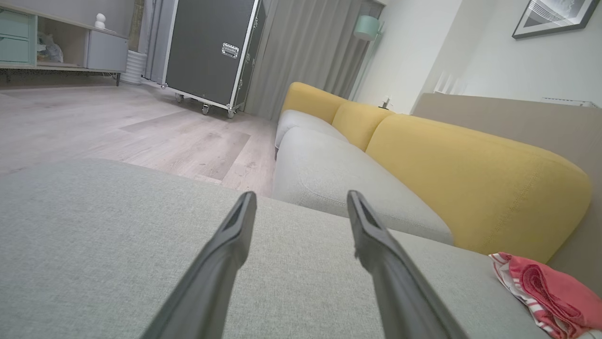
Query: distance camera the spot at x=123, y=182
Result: Approx. 32.9 cm.
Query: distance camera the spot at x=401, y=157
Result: Approx. 125.6 cm.
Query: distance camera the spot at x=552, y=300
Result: Approx. 32.4 cm.
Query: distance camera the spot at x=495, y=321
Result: Approx. 29.1 cm.
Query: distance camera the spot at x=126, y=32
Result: Approx. 264.9 cm.
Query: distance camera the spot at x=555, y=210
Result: Approx. 64.5 cm.
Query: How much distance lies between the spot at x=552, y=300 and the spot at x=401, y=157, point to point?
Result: Approx. 98.0 cm.
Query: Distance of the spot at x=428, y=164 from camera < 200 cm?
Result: Yes.
